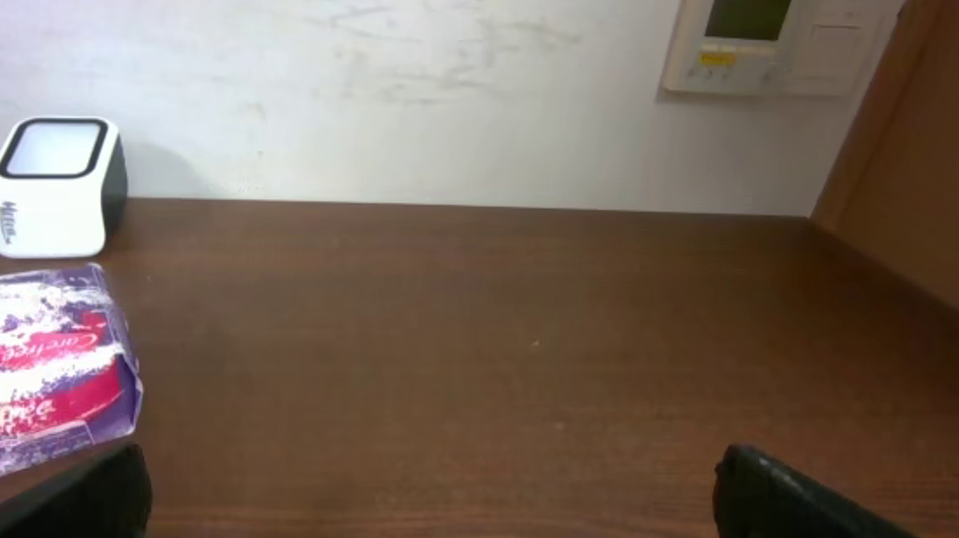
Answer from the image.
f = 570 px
Operator: which way to nudge the arm for the purple-and-white packet, left or right
Robot: left
Operator: How far must the jaws travel forward to reach the level of the purple-and-white packet (cm)? A rough figure will do.
Robot: 14
